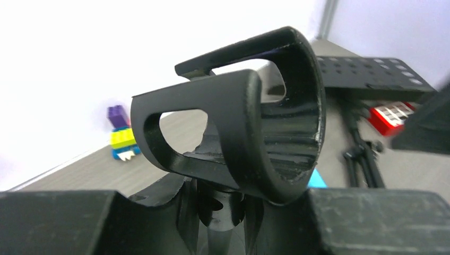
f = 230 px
> Width of the short black round-based mic holder greater than 40 mm? True or false?
True
